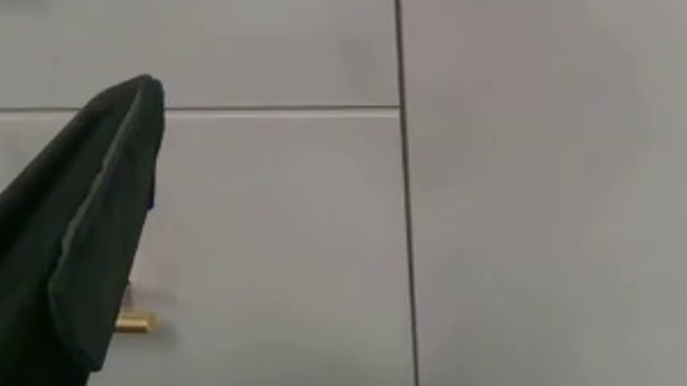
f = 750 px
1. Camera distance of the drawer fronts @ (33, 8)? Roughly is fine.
Roughly 294 millimetres from the viewpoint.
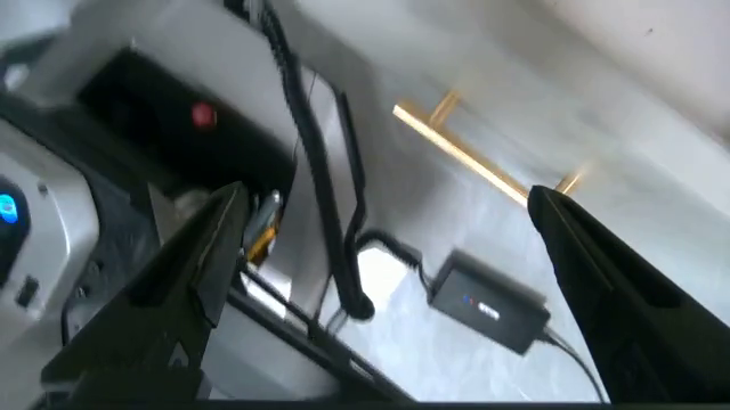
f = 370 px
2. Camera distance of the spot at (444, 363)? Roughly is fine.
Roughly 823 millimetres from the viewpoint.
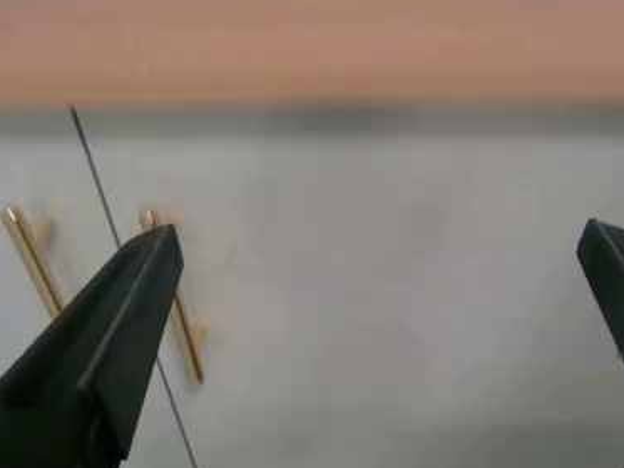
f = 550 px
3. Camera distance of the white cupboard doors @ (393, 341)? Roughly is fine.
Roughly 426 millimetres from the viewpoint.
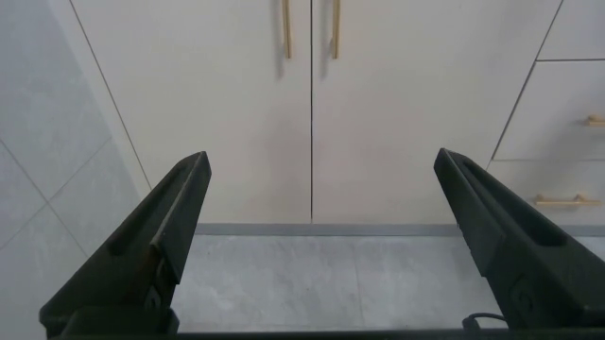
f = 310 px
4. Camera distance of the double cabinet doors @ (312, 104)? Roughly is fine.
Roughly 620 millimetres from the viewpoint.
